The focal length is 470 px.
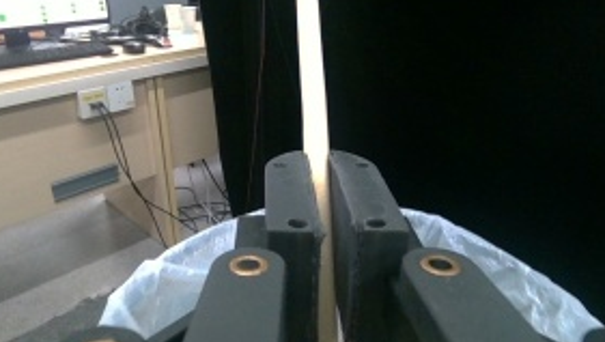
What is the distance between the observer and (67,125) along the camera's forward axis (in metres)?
1.320

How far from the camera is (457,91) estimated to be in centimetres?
110.8

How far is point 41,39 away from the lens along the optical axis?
156.4 cm

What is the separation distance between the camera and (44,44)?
1508 millimetres

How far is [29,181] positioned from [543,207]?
4.379 ft

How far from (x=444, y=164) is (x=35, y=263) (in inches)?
57.60

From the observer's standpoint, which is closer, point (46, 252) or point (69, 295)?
point (69, 295)

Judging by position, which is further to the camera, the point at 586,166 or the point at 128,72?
the point at 128,72

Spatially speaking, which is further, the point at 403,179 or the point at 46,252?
the point at 46,252

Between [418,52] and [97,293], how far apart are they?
4.081ft

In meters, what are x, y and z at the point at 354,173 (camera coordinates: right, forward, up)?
(0.011, 0.100, 0.000)

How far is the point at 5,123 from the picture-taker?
1.198m

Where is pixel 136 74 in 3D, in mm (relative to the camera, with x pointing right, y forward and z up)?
(-515, 1408, 300)

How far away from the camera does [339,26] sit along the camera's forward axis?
1302mm

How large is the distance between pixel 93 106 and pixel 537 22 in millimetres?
1154

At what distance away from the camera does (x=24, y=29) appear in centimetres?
147.8

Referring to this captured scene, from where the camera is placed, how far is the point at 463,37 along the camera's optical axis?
1054 millimetres
